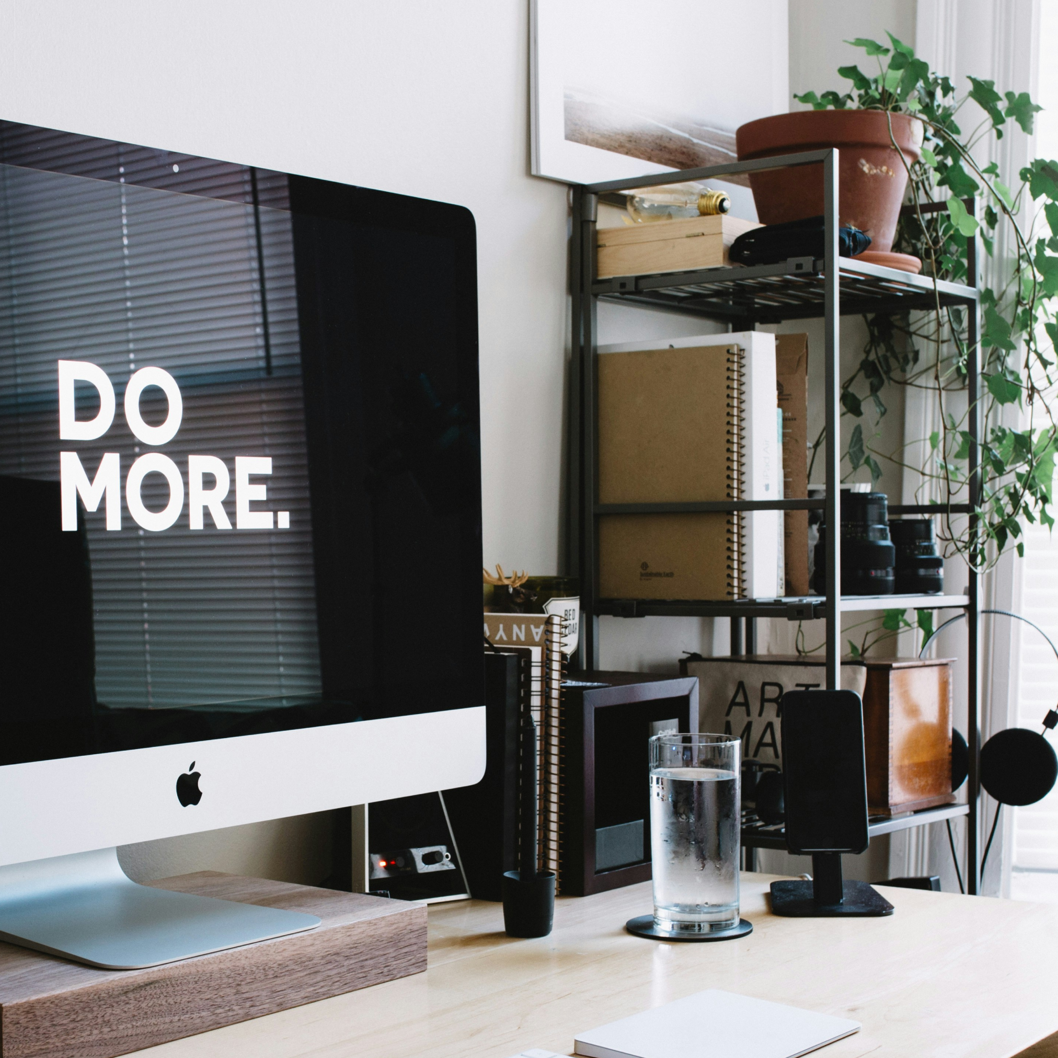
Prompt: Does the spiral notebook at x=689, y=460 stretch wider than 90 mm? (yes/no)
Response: Yes.

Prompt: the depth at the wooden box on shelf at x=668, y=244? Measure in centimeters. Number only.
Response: 200.4

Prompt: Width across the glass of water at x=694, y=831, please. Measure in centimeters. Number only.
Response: 7.0

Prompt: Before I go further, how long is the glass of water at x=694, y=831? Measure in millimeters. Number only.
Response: 158

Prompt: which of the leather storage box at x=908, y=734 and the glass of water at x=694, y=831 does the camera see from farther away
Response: leather storage box

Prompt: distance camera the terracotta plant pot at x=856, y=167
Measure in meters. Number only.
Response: 2.030

